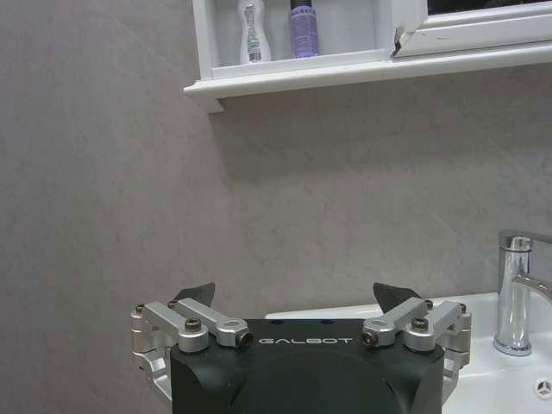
What's the depth of the surface at (518, 254) in this frame?
=> 50 cm.
what is distance between the surface at (67, 402) and the surface at (518, 254)
=> 86 cm.
depth of the surface at (69, 298)
=> 65 cm.
Where along the depth axis is the surface at (116, 68), counting from the camera?
=> 61 cm.
